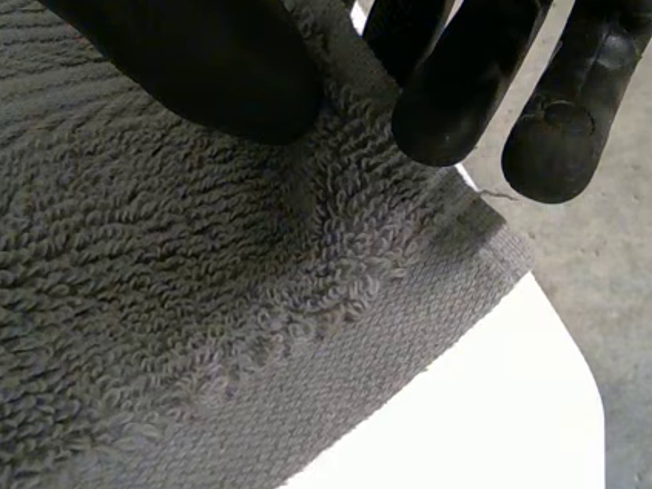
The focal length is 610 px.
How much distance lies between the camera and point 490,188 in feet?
1.78

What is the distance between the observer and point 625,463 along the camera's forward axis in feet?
1.91

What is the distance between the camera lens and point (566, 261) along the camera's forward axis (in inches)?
21.18

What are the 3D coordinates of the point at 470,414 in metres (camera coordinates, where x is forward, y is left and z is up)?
(0.334, -0.079, -0.092)

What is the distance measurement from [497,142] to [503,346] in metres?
0.20

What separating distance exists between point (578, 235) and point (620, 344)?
0.11 m

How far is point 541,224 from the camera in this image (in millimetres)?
536

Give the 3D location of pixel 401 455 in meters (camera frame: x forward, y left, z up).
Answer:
(0.267, -0.033, -0.091)

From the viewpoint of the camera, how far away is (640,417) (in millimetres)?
559

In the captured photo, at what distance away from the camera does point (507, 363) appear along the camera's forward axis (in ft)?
1.34

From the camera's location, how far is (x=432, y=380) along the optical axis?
31.7 centimetres

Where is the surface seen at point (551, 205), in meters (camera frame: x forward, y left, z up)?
(0.527, -0.199, 0.034)

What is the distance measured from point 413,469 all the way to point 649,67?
37.3 centimetres

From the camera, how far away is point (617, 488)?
0.59m

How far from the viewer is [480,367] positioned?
0.37m
